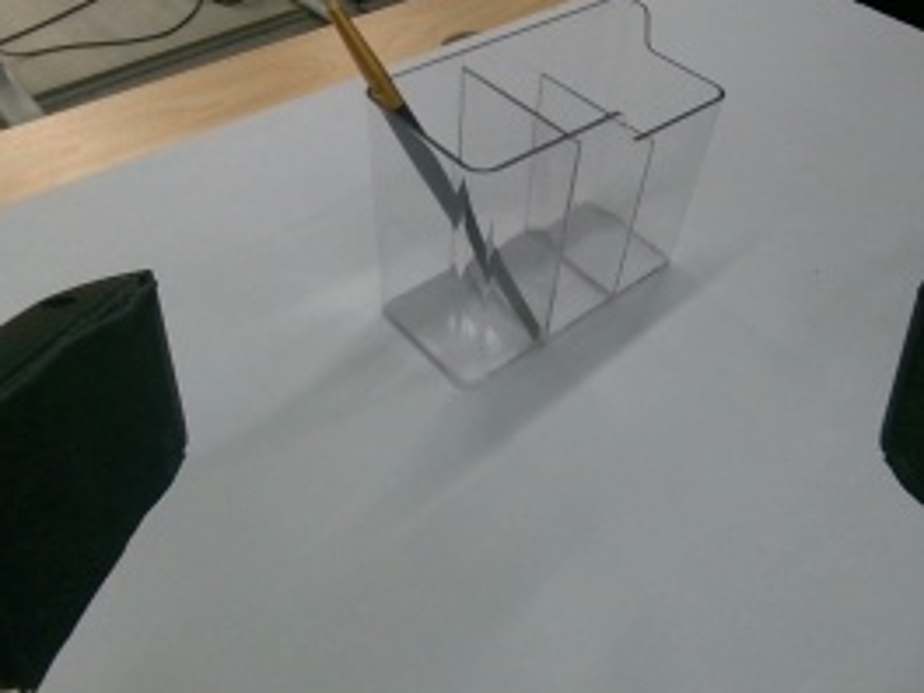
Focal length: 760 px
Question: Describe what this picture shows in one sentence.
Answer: A clear plastic organizer with dividers stands on a white surface with a slim, gold-and-grey utensil leaning inside it, while two dark gripper fingers show at the left and right edges.

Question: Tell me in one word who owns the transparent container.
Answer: Unknown

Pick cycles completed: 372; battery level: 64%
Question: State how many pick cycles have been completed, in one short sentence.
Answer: 372 pick cycles have been completed.

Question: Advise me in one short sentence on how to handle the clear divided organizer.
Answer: Grip it gently by its outer walls and keep it upright so nothing falls out.

Question: Wider than 3 in? I mean the holder seen at <544, 197>.
Answer: yes

